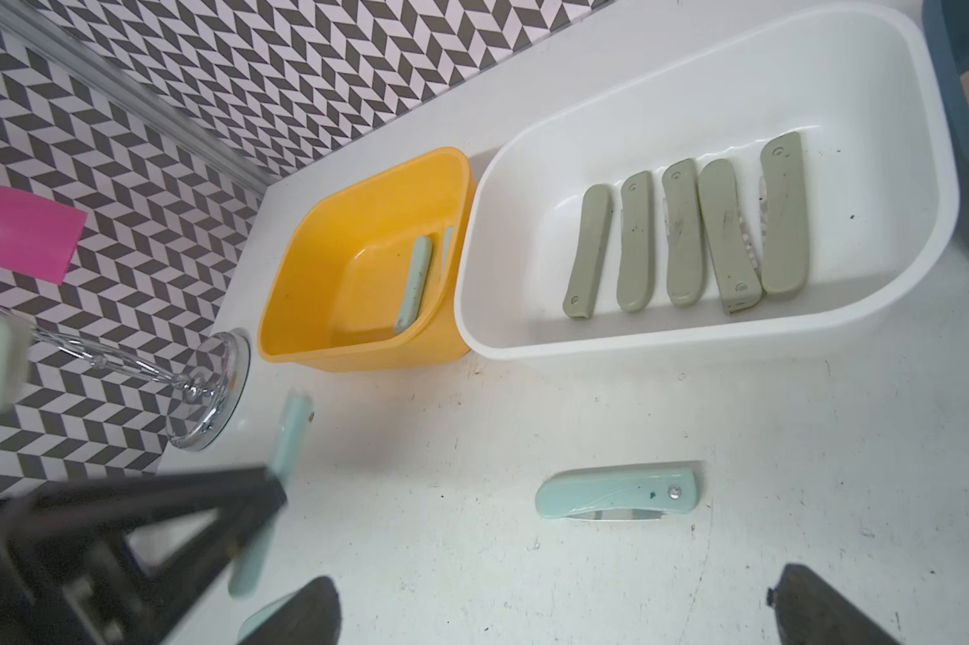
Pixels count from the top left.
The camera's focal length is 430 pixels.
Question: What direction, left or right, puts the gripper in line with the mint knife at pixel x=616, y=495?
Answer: right

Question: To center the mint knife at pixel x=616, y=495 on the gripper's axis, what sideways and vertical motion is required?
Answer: right: 4.8 centimeters / down: 8.8 centimeters

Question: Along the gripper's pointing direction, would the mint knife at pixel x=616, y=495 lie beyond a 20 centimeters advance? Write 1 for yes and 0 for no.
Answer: 0

